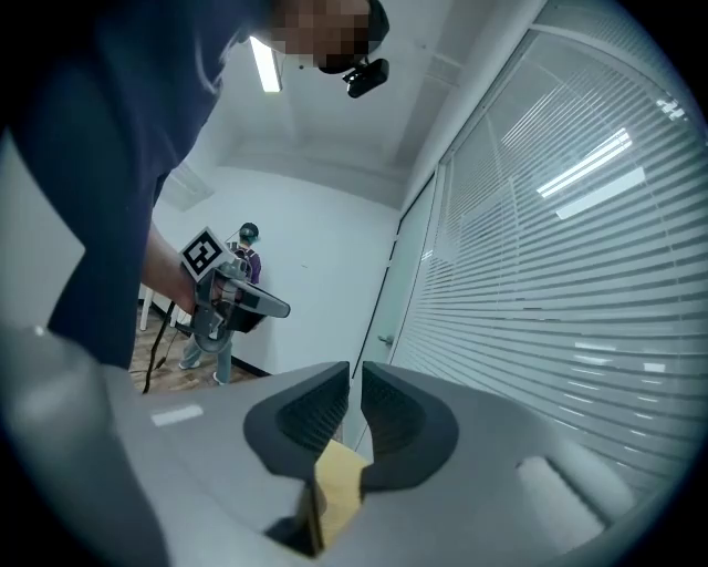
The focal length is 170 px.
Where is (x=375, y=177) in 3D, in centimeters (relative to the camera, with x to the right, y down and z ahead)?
(29.6, -149.7, 223.2)

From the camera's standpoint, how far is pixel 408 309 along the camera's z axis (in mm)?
877

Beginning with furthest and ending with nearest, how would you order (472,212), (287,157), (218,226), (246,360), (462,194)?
(287,157), (218,226), (246,360), (462,194), (472,212)

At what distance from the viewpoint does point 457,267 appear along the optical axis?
0.59 metres

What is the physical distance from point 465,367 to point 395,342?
0.49 meters

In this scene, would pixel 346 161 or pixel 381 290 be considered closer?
pixel 381 290

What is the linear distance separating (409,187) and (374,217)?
1.869ft

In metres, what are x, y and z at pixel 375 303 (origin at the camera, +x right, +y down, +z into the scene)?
(0.218, 0.268, 1.794)

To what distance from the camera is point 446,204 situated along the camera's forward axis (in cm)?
82.4

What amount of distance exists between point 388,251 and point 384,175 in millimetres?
1277

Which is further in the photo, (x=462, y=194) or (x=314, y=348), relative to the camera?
(x=314, y=348)

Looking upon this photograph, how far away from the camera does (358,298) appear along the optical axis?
70.76 inches

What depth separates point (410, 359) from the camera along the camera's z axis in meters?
0.68

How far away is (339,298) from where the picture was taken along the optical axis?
1.78 metres

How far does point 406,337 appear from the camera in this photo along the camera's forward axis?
2.601 feet

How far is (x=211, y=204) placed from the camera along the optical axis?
1.93 metres

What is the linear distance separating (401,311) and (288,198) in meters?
2.02
